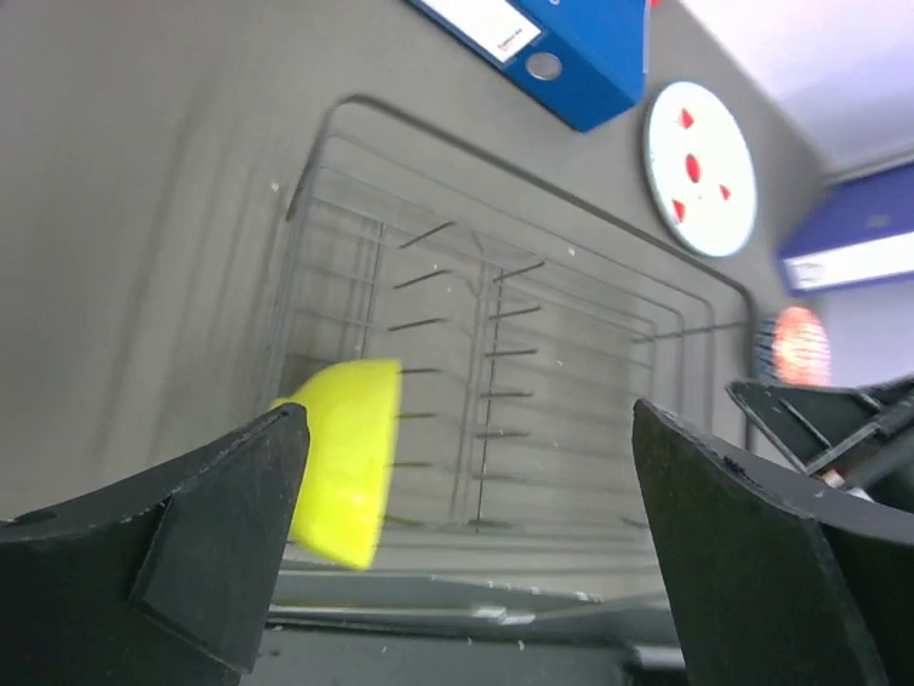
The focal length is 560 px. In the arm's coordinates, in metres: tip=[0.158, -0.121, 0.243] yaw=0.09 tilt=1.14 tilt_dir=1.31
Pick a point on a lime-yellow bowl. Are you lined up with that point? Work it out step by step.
Lime-yellow bowl: at (347, 458)
Going straight down, the gripper lands at: (238, 421)
Error right in the image ≈ 0.018 m
Error up in the image ≈ -0.017 m
Image right, in the arm's axes = (cos(yaw), sin(yaw)) = (cos(0.09), sin(0.09)) = (0.996, 0.090)
Image up, in the arm's axes = (-sin(yaw), cos(yaw)) = (-0.090, 0.996)
Move = error right × image right + error up × image up = 0.018 × (0.996, 0.090) + (-0.017) × (-0.090, 0.996) = (0.019, -0.015) m
Goal = tip + move = (0.158, -0.121) + (0.019, -0.015) = (0.177, -0.136) m
Distance to move = √(0.019² + (-0.015)²) = 0.024 m
Lined up (within 0.02 m)? 0.024 ≥ 0.02, so no
